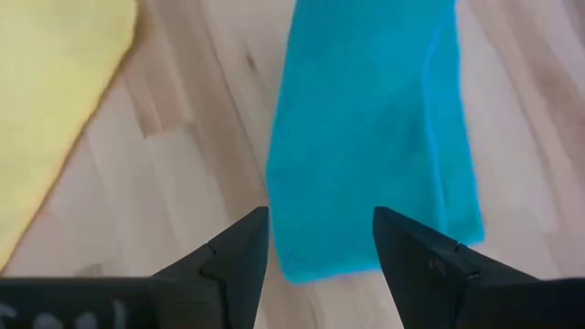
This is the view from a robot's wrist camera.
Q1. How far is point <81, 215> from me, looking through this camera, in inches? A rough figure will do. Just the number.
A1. 9

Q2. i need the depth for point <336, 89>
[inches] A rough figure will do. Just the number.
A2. 9

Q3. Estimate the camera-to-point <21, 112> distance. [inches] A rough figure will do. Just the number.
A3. 9

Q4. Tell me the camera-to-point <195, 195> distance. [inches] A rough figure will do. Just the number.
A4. 9

